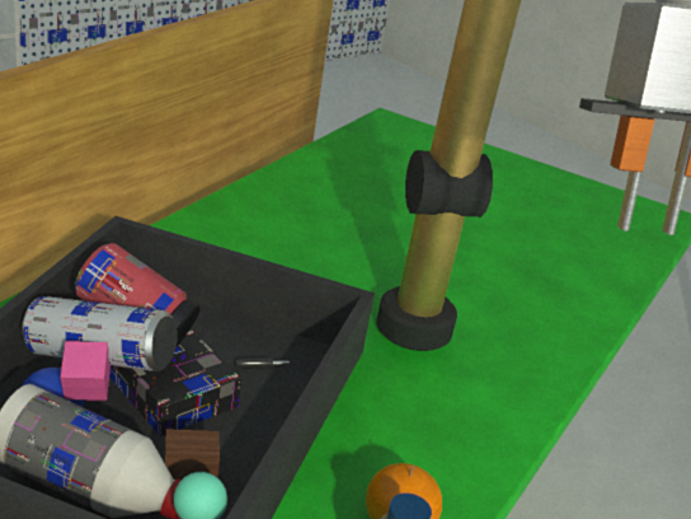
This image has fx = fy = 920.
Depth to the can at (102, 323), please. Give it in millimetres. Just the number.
777
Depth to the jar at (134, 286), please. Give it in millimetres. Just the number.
828
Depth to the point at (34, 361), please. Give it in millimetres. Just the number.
874
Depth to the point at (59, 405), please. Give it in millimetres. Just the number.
713
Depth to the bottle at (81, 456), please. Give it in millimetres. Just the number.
685
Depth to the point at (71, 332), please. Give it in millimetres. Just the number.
784
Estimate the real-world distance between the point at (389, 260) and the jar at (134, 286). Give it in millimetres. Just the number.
413
